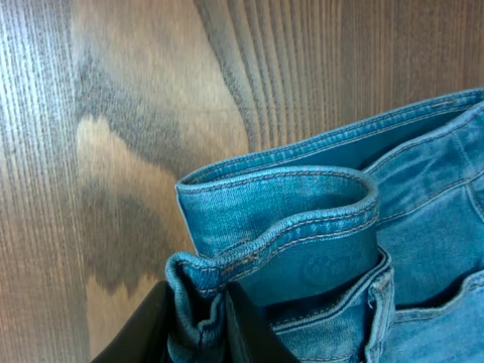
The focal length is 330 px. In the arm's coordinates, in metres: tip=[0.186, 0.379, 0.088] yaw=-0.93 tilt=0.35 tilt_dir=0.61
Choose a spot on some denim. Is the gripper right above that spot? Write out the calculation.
Denim: at (409, 252)
Where the gripper would land: (197, 223)
Offset right in the picture ≈ 0.127 m
Offset up in the picture ≈ -0.016 m
Picture right, in the arm's axes = (cos(yaw), sin(yaw)) = (cos(-0.93), sin(-0.93)) = (0.598, -0.802)
Picture up, in the arm's axes = (-sin(yaw), cos(yaw)) = (0.802, 0.598)
Move = offset right * picture right + offset up * picture up = 0.127 * (0.598, -0.802) + (-0.016) * (0.802, 0.598) = (0.063, -0.111) m
New position = tip + move = (0.186, 0.379) + (0.063, -0.111) = (0.249, 0.268) m
Length of the move = sqrt(0.063^2 + (-0.111)^2) = 0.128 m
Lined up (within 0.02 m)? 0.128 >= 0.02, so no
